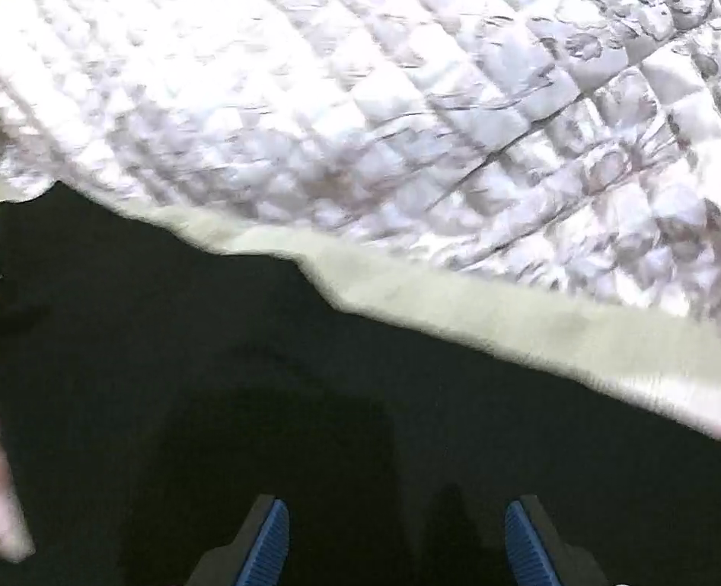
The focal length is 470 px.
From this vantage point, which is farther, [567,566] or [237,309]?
[237,309]

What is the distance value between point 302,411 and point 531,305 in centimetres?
14.0

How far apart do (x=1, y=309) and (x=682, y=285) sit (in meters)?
0.43

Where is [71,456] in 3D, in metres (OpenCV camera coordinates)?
(-0.129, 0.064, 0.167)

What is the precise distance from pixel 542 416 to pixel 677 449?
5.6cm

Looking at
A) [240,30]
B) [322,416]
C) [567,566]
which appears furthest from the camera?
[240,30]

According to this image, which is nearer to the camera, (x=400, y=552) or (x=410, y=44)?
(x=400, y=552)

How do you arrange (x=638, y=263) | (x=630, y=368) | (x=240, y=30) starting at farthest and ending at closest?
1. (x=240, y=30)
2. (x=638, y=263)
3. (x=630, y=368)

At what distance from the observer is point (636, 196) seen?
0.768 ft

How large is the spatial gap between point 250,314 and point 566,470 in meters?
0.15

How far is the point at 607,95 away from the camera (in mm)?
211

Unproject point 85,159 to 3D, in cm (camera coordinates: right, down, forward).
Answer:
(-25.5, -13.7, 37.3)

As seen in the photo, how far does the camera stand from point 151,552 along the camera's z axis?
0.14 m

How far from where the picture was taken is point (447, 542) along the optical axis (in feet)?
0.43

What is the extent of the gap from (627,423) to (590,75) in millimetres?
175

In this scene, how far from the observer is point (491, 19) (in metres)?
0.21

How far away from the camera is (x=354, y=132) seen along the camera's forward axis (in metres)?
0.27

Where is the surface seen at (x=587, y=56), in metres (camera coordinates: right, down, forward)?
(0.110, -0.127, 0.198)

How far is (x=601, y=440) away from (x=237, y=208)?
287mm

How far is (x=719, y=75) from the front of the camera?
180 mm

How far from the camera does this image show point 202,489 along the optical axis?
0.504 ft

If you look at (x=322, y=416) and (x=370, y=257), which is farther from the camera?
(x=370, y=257)

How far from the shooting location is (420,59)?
0.24 m
